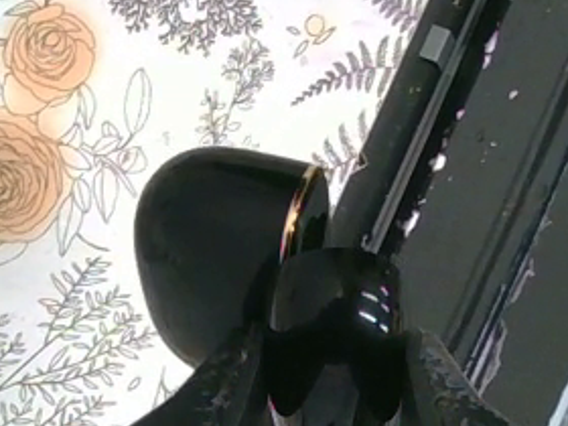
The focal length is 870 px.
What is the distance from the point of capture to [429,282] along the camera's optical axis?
350 mm

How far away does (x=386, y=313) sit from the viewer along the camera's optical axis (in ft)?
0.417

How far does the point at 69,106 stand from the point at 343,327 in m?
0.174

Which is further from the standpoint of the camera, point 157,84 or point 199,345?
point 157,84

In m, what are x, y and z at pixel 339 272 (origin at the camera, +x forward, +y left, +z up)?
(0.126, -0.008, -0.009)

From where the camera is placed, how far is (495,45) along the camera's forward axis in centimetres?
34.1

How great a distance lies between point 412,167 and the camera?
0.338 metres

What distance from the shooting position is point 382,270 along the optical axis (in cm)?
12.8

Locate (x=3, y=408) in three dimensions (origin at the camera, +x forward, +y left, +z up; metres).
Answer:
(0.284, 0.089, -0.063)

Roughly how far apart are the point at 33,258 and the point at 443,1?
0.571 feet

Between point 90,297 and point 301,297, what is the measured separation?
0.581 ft

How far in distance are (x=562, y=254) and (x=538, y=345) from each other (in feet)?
0.139

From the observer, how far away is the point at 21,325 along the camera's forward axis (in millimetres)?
281

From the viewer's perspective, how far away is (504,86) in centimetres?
34.7

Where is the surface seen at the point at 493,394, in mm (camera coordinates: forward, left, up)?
(376, -93, -80)

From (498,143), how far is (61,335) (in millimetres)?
185

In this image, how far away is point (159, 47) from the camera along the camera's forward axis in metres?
0.283

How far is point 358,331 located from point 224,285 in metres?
0.024

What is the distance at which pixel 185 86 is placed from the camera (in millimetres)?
289
